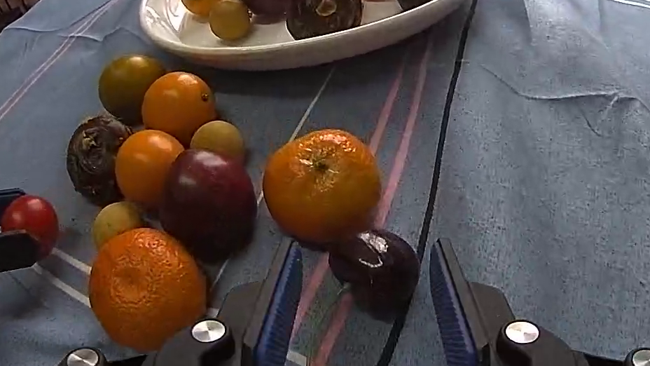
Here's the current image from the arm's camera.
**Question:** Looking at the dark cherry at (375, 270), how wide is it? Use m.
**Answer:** 0.023 metres

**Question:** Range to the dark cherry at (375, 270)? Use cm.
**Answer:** 12.9 centimetres

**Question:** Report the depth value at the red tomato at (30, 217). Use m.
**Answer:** 0.145 metres

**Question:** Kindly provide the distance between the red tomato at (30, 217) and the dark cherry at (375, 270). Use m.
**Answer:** 0.151 metres

